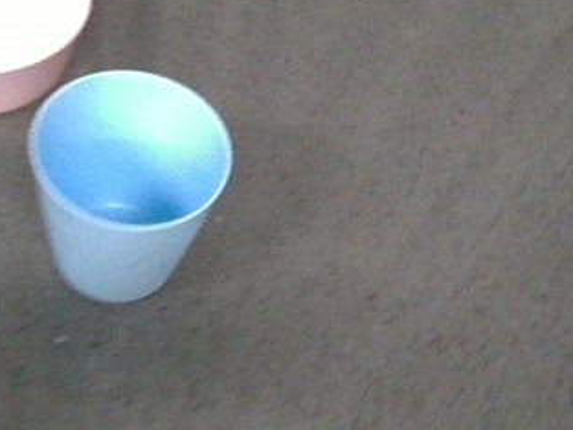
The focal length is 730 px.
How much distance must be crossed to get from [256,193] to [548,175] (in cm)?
19.2

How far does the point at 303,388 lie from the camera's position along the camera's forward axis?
1.078ft

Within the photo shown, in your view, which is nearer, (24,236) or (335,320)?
(24,236)

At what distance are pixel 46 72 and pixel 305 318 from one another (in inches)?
6.87

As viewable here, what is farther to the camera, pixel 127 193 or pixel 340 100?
pixel 340 100

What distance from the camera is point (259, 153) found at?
0.400 metres

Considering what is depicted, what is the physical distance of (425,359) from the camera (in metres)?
0.357

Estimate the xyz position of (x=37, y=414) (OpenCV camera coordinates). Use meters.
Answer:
(-0.100, 0.080, 0.286)

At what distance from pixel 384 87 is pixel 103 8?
17.8cm

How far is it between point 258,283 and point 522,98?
0.248 metres

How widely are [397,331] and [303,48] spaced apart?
194 mm

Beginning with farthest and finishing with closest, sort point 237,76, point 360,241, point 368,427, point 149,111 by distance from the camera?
point 237,76 → point 360,241 → point 368,427 → point 149,111

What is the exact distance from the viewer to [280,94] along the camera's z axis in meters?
0.432

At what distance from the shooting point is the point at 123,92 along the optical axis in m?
0.294

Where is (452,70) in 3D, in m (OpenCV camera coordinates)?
(0.109, -0.095, 0.492)

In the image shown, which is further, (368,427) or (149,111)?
(368,427)

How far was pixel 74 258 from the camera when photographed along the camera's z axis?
11.25 inches

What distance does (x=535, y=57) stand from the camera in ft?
1.735

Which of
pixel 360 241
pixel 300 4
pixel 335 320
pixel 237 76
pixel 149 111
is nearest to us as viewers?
pixel 149 111

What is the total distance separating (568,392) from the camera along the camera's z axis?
37.2 cm

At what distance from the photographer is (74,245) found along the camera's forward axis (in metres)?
0.274

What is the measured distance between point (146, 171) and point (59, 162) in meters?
0.042

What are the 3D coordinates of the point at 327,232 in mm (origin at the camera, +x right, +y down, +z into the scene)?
(21, 9, 383)
